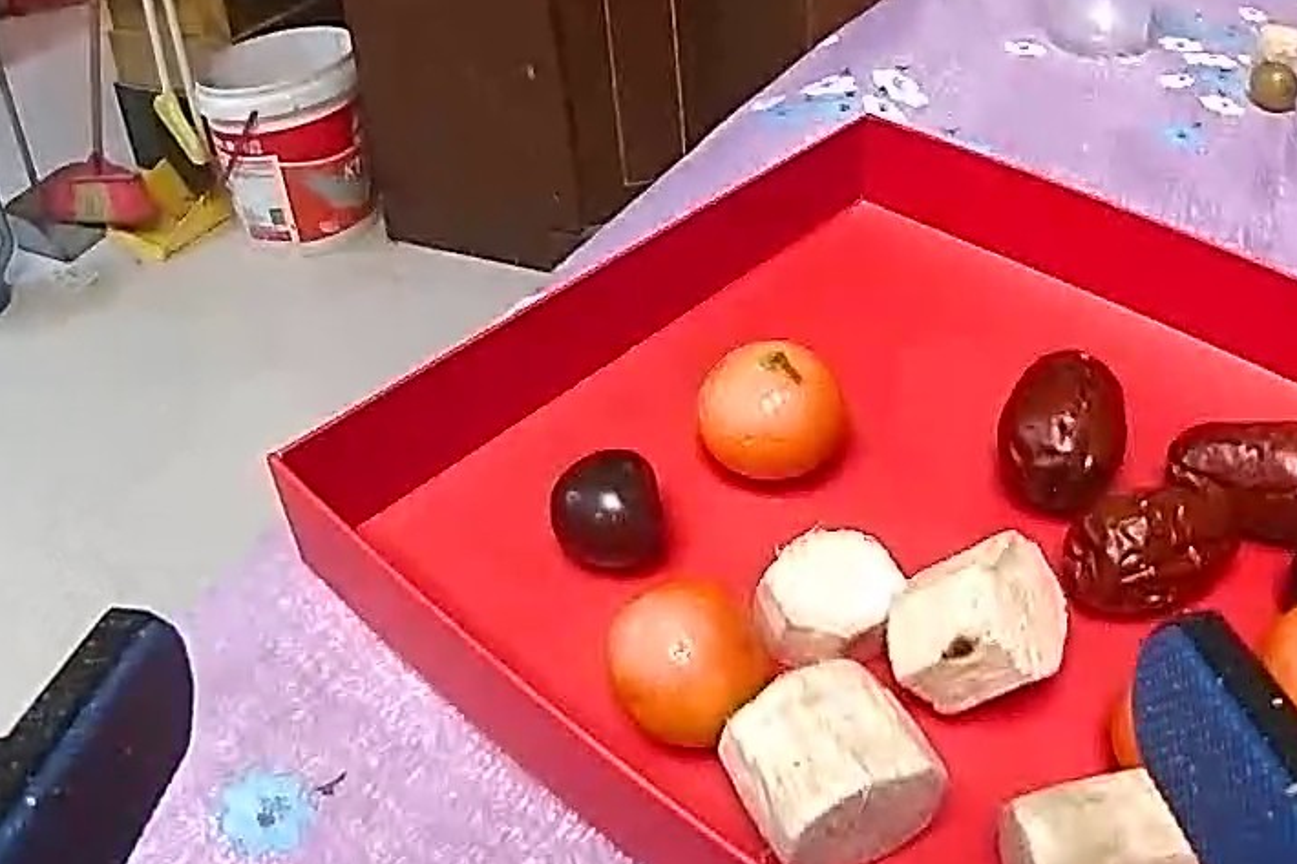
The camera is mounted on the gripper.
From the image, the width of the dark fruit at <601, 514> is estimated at 2.6 centimeters.
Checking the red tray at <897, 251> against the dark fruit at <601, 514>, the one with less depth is the dark fruit.
